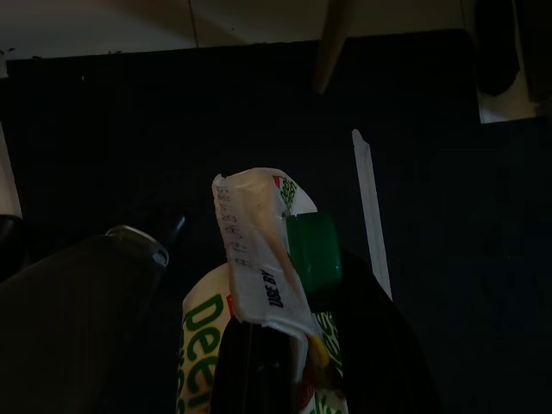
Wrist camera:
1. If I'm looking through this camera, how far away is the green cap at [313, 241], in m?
0.080
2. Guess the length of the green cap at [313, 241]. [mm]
24
